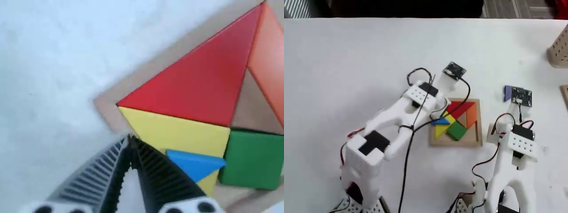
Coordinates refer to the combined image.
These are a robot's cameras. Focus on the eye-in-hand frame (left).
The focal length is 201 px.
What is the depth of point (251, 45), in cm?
10.4
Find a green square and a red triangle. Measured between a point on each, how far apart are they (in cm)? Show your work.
Green square: pixel (253, 158), depth ≈ 11.6 cm
Red triangle: pixel (195, 84), depth ≈ 10.9 cm
Gap in the image plane ≈ 5.4 cm
Depth gap = 11.6 − 10.9 = 0.7 cm
Straight-line distance = √(gap in the image plane² + depth gap²) = √(5.4² + 0.7²) = 5.4 cm
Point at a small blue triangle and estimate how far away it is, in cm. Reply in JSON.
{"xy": [195, 161], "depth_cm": 11.5}
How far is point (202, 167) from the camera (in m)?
0.117
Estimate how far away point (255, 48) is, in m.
0.105
